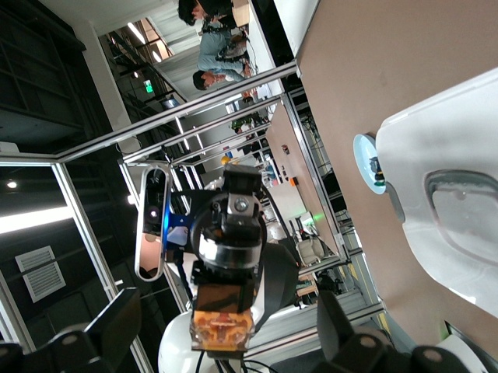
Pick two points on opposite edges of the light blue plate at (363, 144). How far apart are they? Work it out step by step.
Real size ≈ 18.2 cm
Opposite edges: (361, 134), (374, 192)
Size in the image = √((374 - 361)² + (192 - 134)²) = 59 px
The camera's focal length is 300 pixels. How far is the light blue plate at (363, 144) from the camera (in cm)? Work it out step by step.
Depth = focal length × real size / size in the image = 300 × 18.2 / 59 = 92.5 cm
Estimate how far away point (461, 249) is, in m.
0.321
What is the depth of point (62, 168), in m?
1.370
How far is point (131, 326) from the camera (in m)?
0.139
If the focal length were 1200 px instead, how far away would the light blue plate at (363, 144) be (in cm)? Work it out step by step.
Depth = focal length × real size / size in the image = 1200 × 18.2 / 59 = 370.2 cm
